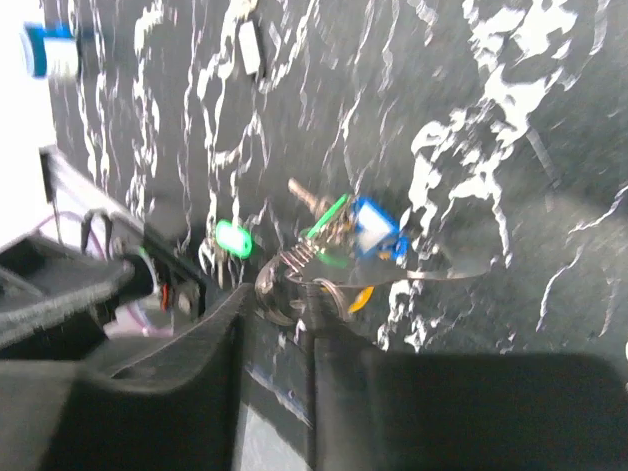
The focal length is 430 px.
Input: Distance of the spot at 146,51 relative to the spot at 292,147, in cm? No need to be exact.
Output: Approximately 21 centimeters.
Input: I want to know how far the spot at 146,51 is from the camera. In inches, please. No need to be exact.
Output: 16 inches or so.
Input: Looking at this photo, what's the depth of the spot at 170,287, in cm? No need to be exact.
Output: Approximately 51 centimeters.
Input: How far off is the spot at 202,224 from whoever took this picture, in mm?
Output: Close to 434 millimeters.
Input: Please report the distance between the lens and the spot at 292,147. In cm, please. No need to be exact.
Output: The spot at 292,147 sits about 33 centimeters away.
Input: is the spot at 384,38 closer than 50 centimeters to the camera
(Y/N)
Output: Y.
